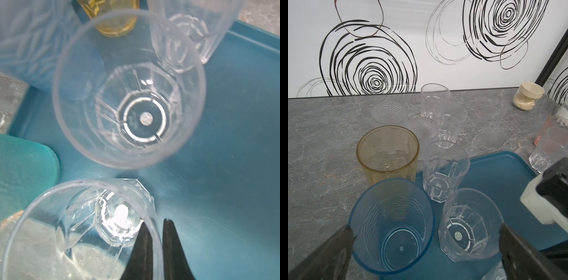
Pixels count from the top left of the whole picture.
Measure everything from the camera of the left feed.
Say the depth of point (123, 226). Answer in a sentence.
Seen from the camera, point (123, 226) lies at a depth of 148 millimetres.
Tell me how far it is between point (255, 222) and point (123, 226). Tell me briefly.
The estimated distance from point (123, 226) to point (255, 222) is 135 millimetres.
Need depth of point (255, 222) from the camera. Tell me briefly.
The range from the camera to point (255, 222) is 151 millimetres.
Determine the distance from point (225, 203) to point (153, 170). Tell me briefly.
Going straight from point (225, 203) to point (153, 170) covers 82 millimetres.
What's the z-distance of point (72, 156) from the camera? Tell me briefly.
The depth at point (72, 156) is 185 millimetres.
Point (47, 21) is how far from point (72, 156)? Tell me briefly.
distance from point (72, 156) to point (47, 21) is roughly 120 millimetres
Depth to point (225, 203), please. Answer in a sentence.
Relative to the camera, point (225, 203) sits at a depth of 157 millimetres.
How much distance separates the camera from point (153, 170)? Tell me briefly.
Along the camera's viewing axis, point (153, 170) is 170 millimetres out.
